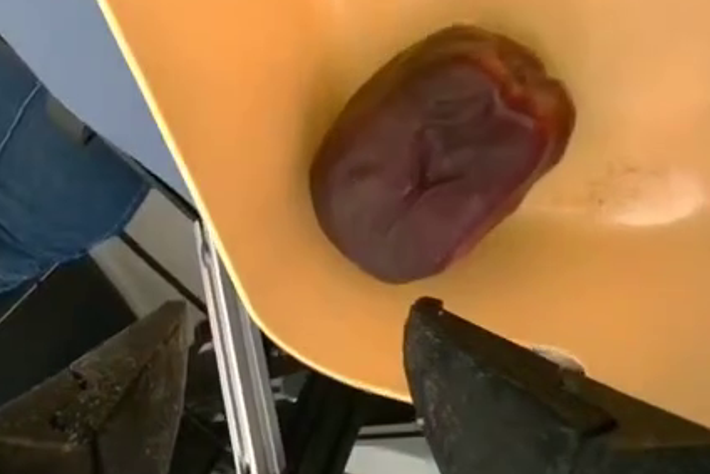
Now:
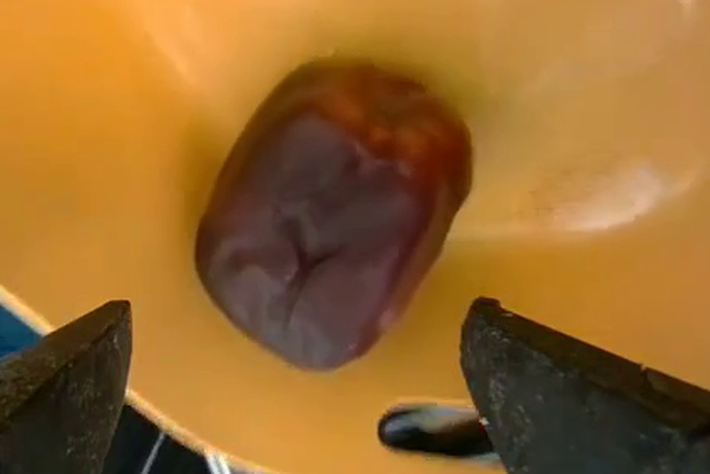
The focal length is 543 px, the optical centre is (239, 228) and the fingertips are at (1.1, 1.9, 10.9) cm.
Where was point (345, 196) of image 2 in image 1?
[476, 134]
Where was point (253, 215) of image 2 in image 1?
[389, 135]
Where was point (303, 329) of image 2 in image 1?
[399, 240]
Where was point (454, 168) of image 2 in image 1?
[563, 134]
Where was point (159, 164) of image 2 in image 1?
[296, 83]
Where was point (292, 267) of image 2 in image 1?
[410, 184]
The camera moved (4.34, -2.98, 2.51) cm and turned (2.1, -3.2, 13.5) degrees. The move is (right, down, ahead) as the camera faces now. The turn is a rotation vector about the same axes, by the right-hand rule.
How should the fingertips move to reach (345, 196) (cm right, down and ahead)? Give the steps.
Same point in image 1: (476, 134)
Lens distortion: small
Corrected for the turn = (476, 134) rotated by (-2.1, 3.2, -13.5) degrees = (484, 95)
Shift in x = 484 − 345 = 139 px
Pixels from centre = 484 − 239 = 245 px
Depth = (focal length × move right − pixels from centre × move ahead) / shift = (543 × 4.34 − 245 × 2.51) / 139 = (2356.62 − 614.95) / 139 = 1741.67 / 139 = 12.5 cm
Right of the camera = (x − centre x) × depth / focal length = (345 − 239) × 12.5 / 543 = 2.4 cm
Down from the camera = (y − centre y) × depth / focal length = (196 − 228) × 12.5 / 543 = -0.7 cm
Offset = (right, down, depth) − fingertips = (2.4, -0.7, 12.5) − (1.1, 1.9, 10.9) = (1.3, -2.6, 1.6) cm
Would the fingertips close on that exact spot? no
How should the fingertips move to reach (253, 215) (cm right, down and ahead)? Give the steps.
Same point in image 1: (389, 135)
Lens distortion: small
Corrected for the turn = (389, 135) rotated by (-2.1, 3.2, -13.5) degrees = (397, 118)
Shift in x = 397 − 253 = 144 px
Pixels from centre = 397 − 239 = 158 px
Depth = (focal length × move right − pixels from centre × move ahead) / shift = (543 × 4.34 − 158 × 2.51) / 144 = (2356.62 − 396.58) / 144 = 1960.04 / 144 = 13.6 cm
Right of the camera = (x − centre x) × depth / focal length = (253 − 239) × 13.6 / 543 = 0.4 cm
Down from the camera = (y − centre y) × depth / focal length = (215 − 228) × 13.6 / 543 = -0.3 cm
Offset = (right, down, depth) − fingertips = (0.4, -0.3, 13.6) − (1.1, 1.9, 10.9) = (-0.7, -2.2, 2.7) cm
Would the fingertips close on that exact spot? no
